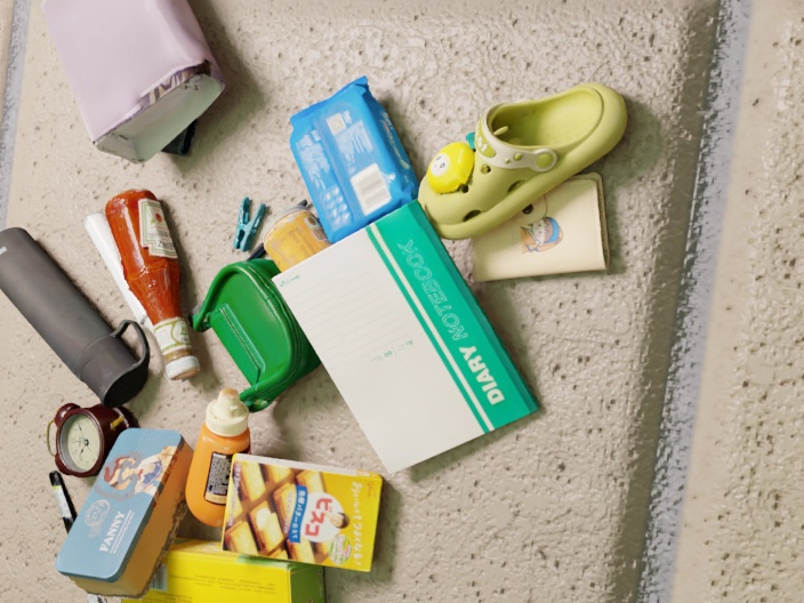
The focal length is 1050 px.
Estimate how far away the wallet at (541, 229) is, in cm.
88.8
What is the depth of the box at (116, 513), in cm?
104.5
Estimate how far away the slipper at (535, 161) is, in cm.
86.6
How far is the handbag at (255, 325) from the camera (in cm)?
101.9
